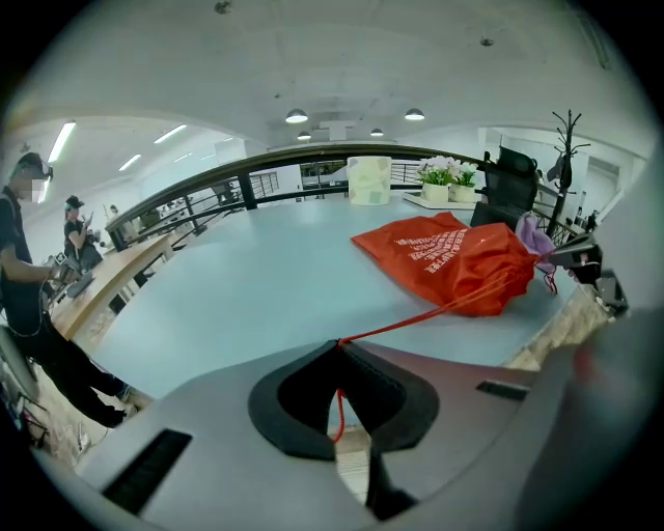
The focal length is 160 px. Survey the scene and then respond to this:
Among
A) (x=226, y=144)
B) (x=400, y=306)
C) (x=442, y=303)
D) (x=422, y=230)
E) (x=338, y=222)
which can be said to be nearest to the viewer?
(x=442, y=303)

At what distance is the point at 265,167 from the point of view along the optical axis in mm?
694

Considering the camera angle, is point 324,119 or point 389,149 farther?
point 324,119

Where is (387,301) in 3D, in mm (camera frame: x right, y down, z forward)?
(69, 48, 189)

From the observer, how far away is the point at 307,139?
491.9 cm

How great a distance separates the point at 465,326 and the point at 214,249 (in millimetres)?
536

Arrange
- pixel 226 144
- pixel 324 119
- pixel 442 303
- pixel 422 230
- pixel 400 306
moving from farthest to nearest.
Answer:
pixel 324 119, pixel 226 144, pixel 422 230, pixel 400 306, pixel 442 303

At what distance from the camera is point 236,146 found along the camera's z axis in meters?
3.554

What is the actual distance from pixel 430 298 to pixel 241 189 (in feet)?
3.145

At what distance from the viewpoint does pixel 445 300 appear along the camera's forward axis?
0.148 meters

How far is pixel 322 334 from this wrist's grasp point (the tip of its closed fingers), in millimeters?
56

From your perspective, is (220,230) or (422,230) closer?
(422,230)

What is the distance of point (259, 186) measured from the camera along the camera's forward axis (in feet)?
14.823

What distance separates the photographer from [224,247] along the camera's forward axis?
0.368 m

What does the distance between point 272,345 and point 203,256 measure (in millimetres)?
344

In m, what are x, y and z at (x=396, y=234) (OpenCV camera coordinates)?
(0.113, -0.050, 0.262)

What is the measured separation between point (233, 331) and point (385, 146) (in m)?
0.961

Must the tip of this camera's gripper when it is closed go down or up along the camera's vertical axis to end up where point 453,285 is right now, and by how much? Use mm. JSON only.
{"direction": "up", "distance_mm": 29}

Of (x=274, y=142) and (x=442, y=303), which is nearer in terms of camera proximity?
(x=442, y=303)

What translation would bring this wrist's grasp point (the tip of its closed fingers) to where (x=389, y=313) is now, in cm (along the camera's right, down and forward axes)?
(5.8, 0.6, 6.2)

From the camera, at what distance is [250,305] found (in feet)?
0.644

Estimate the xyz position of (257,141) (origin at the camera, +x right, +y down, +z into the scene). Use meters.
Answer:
(-2.362, -3.854, 3.917)

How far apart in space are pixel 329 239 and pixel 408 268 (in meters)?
0.204

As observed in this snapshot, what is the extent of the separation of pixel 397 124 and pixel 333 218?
6.354 m

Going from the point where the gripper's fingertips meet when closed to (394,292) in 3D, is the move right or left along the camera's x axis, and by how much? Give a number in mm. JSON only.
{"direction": "right", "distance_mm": 75}

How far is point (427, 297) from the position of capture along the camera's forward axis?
0.156 m

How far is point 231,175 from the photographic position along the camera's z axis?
2.251 feet
